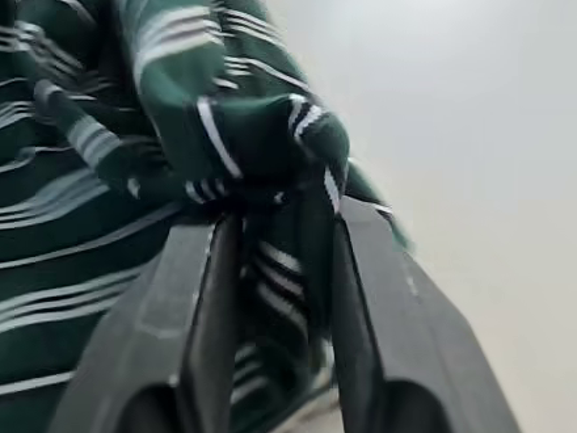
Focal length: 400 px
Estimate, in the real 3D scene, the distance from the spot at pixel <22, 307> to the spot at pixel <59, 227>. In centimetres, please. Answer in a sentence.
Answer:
The distance of the spot at pixel <22, 307> from the spot at pixel <59, 227> is about 2.7 cm.
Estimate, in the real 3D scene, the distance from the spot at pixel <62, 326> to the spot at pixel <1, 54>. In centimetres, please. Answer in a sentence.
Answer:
The distance of the spot at pixel <62, 326> from the spot at pixel <1, 54> is about 12.3 cm.
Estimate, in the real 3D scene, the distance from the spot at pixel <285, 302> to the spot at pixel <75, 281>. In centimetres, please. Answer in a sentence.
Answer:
The distance of the spot at pixel <285, 302> from the spot at pixel <75, 281> is about 7.3 cm.
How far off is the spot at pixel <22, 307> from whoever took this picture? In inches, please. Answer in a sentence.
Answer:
The spot at pixel <22, 307> sits 4.6 in from the camera.
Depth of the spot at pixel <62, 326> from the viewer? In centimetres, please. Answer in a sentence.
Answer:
The spot at pixel <62, 326> has a depth from the camera of 11.6 cm.
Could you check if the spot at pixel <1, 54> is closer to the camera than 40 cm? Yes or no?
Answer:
yes
